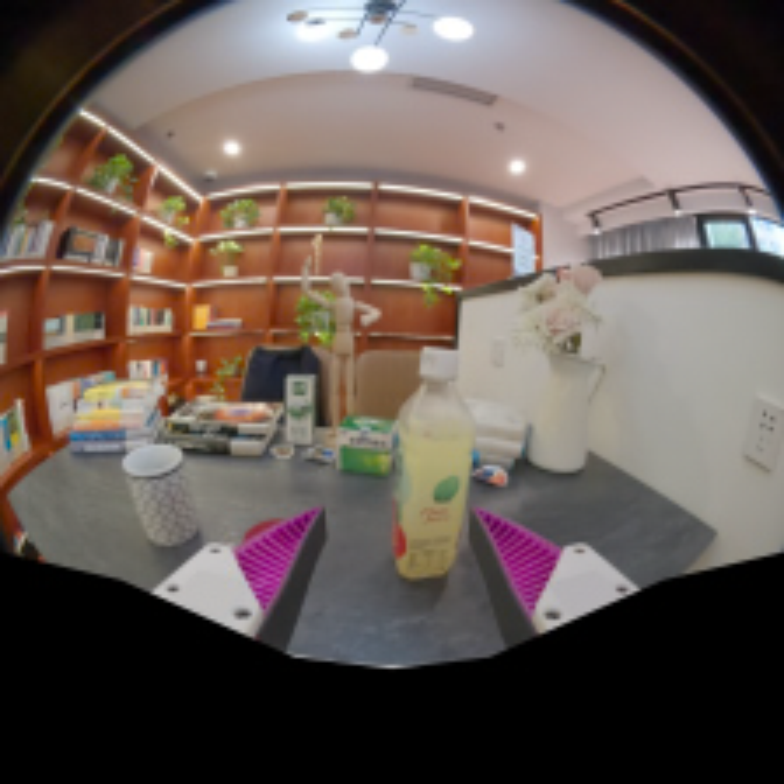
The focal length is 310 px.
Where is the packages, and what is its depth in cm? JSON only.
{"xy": [218, 425], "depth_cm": 52.1}
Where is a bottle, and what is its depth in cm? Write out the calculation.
Pixel: (432, 470)
Edges: (395, 462), (469, 465)
Size in pixels = √((469 − 395)² + (465 − 462)²) = 74 px
Real size ≈ 6.0 cm
Depth = focal length × real size / size in pixels = 310 × 6.0 / 74 = 25.1 cm
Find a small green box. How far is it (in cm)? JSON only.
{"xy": [365, 446], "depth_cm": 48.4}
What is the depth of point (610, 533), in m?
0.31
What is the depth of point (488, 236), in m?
2.54
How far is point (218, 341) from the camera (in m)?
2.33
